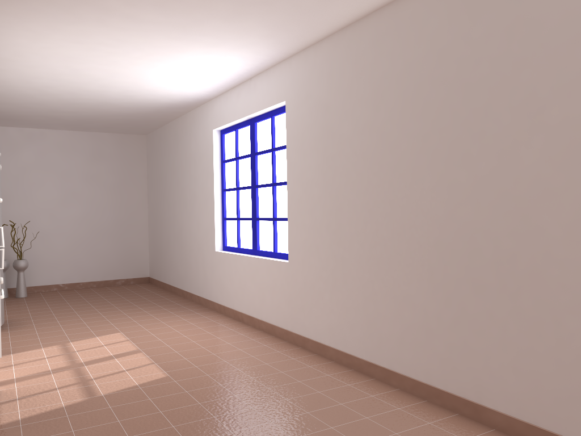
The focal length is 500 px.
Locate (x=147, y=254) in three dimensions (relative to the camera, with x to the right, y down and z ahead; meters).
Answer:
(-2.43, 0.62, 8.52)

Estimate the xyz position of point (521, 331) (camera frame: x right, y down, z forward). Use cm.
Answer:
(115, 56, 250)

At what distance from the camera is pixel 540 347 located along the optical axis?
241 centimetres

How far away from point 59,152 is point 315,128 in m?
5.36

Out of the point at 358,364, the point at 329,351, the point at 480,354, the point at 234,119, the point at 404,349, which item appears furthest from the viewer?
the point at 234,119

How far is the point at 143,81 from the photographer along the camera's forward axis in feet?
16.6

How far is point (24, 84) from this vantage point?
5094mm

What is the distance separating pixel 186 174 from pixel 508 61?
4.92m

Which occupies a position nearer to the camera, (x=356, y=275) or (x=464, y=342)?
(x=464, y=342)

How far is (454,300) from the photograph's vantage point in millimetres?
2863

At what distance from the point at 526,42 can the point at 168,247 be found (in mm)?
6074

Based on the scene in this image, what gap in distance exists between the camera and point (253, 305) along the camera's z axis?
16.7ft

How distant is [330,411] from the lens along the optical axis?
291 centimetres

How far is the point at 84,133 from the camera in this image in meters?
8.02

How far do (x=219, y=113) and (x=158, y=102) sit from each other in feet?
2.81

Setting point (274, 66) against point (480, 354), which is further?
point (274, 66)

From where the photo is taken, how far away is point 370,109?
3.46 m

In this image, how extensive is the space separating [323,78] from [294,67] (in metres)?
0.46

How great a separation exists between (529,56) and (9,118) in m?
6.67

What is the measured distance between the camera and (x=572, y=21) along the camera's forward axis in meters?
2.25

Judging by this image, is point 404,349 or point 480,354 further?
point 404,349

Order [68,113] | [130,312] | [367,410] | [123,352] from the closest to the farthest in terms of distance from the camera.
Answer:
[367,410] < [123,352] < [130,312] < [68,113]

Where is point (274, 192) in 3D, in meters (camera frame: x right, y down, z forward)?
(-0.15, -0.25, 4.89)
